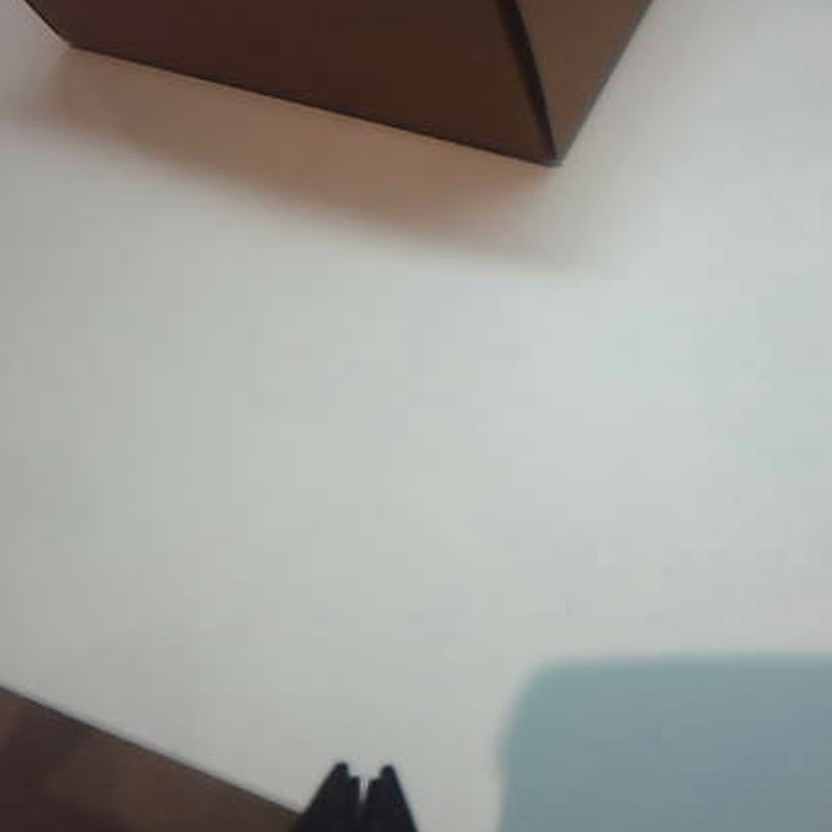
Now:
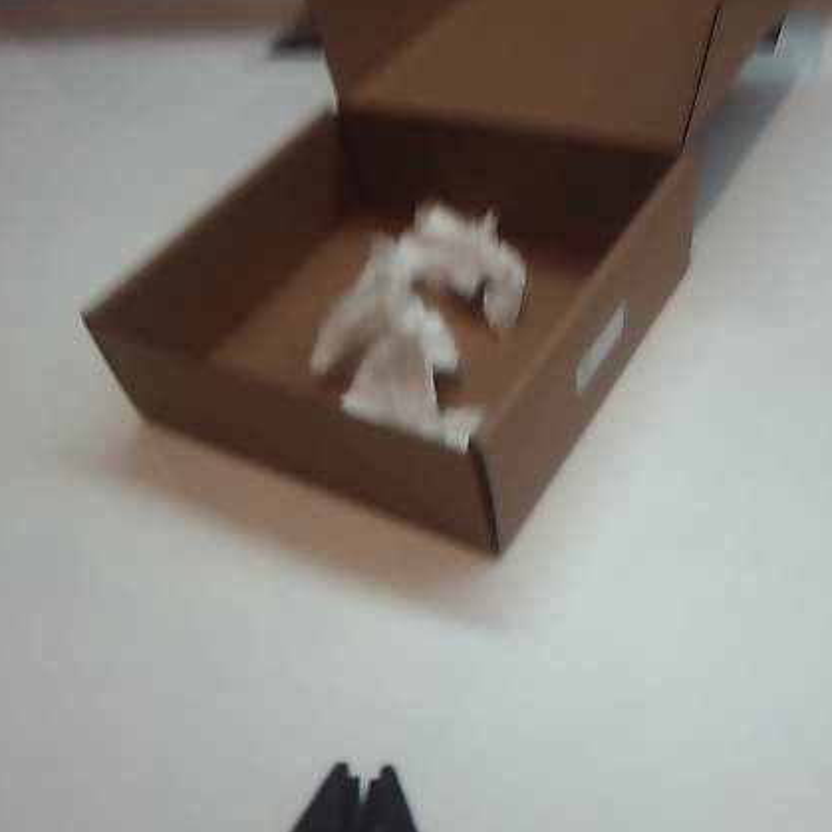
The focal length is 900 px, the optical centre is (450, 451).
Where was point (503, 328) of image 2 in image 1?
out of view
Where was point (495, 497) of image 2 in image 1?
[539, 64]
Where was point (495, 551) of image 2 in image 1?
[550, 159]
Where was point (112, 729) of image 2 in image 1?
[77, 445]
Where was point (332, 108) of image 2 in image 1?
out of view
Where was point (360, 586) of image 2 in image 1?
[365, 233]
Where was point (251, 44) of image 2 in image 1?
out of view
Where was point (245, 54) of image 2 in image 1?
out of view
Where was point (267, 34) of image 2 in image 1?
out of view
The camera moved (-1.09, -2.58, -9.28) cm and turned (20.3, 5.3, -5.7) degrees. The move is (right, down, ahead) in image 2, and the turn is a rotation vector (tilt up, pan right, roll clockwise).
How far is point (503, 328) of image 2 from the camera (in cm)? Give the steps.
Same point in image 1: out of view, so can't triangulate
Estimated depth ~ 42.5 cm
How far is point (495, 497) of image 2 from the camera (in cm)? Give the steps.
Same point in image 1: (539, 64)
Lens distortion: small
Corrected for the turn = (539, 64) rotated by (-20.3, -5.3, 5.7) degrees = (471, 411)
Parallax in y = 411 - 497 = -86 px
Pixels from centre = 411 - 451 = -40 px
Depth = (focal length * move down - pixels from centre * move ahead) / parallax = (900 * (-2.58) - (-40) * (-9.28)) / (-86) = (-2322 - 371.2) / (-86) = -2693.2 / (-86) = 31.3 cm
